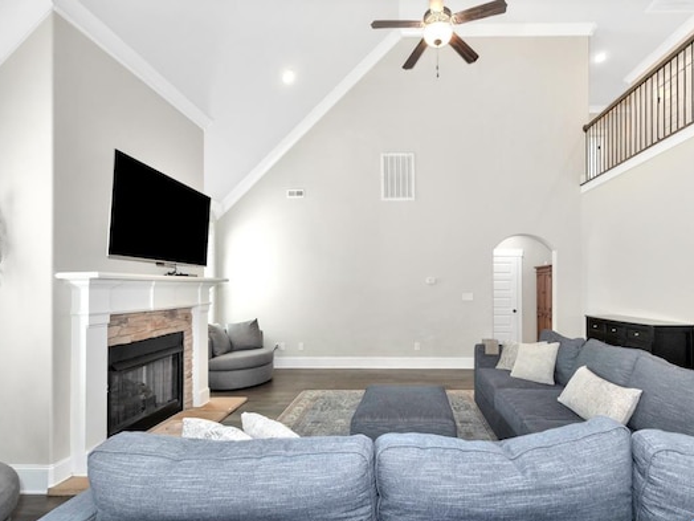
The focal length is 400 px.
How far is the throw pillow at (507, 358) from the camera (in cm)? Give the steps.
Edges: (511, 342), (503, 370)
Actual span ~ 27.5 cm
Apparent span = sqrt((511 - 503)**2 + (370 - 342)**2) = 29 px
Distance = focal length * actual span / apparent span = 400 * 27.5 / 29 = 379.3 cm
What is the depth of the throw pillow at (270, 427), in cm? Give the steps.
Edges: (240, 416), (300, 436)
Actual span ~ 23.6 cm
Apparent span = sqrt((300 - 240)**2 + (436 - 416)**2) = 63 px
Distance = focal length * actual span / apparent span = 400 * 23.6 / 63 = 149.8 cm
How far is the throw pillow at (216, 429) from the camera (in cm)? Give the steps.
Edges: (181, 432), (251, 437)
Actual span ~ 25.4 cm
Apparent span = sqrt((251 - 181)**2 + (437 - 432)**2) = 70 px
Distance = focal length * actual span / apparent span = 400 * 25.4 / 70 = 145.1 cm
